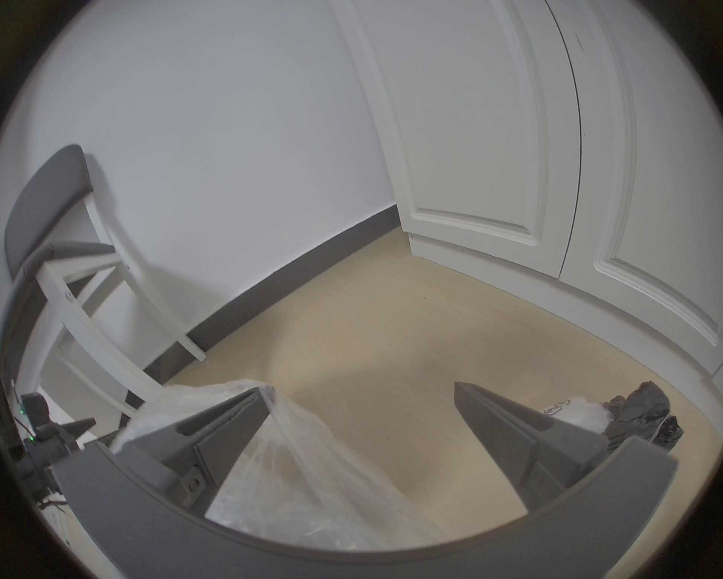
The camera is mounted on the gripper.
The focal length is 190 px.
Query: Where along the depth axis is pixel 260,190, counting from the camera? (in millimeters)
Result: approx. 473 mm
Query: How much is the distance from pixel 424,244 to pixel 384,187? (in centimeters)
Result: approx. 32.4 cm
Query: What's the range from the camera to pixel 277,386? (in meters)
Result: approx. 0.369 m
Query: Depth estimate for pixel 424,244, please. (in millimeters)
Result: approx. 517 mm
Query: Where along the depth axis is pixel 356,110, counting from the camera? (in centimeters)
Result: approx. 50.6 cm
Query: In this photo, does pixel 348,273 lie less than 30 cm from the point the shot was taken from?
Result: no
